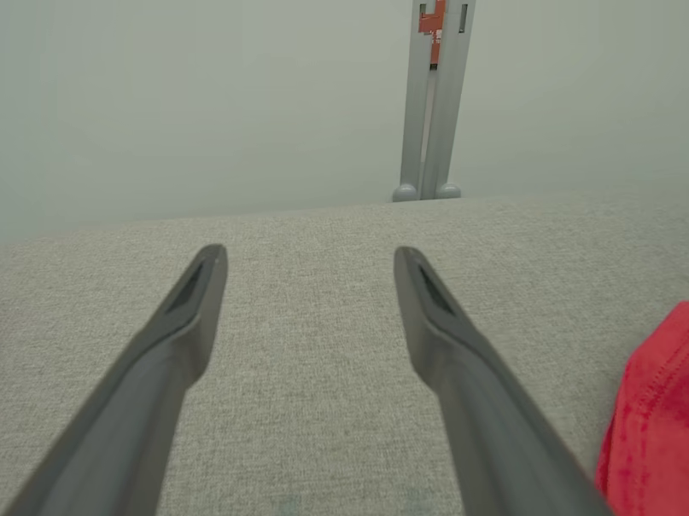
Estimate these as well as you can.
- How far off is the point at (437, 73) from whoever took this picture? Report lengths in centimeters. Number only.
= 59.1
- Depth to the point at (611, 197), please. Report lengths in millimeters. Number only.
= 382
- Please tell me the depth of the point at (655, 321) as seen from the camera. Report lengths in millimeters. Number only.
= 243
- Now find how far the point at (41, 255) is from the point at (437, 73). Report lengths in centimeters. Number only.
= 53.5
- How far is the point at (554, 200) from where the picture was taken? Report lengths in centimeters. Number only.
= 37.4
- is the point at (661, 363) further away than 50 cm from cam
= no
